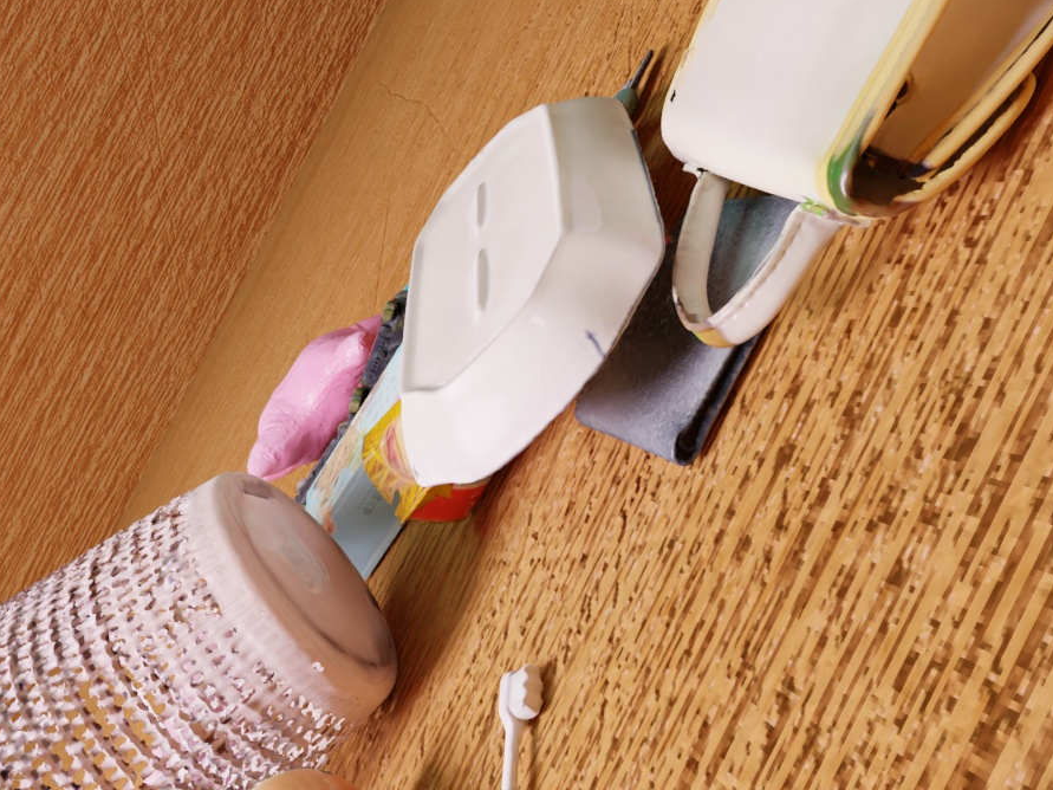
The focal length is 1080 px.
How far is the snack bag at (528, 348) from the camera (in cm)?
57.0
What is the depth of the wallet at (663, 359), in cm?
46.6
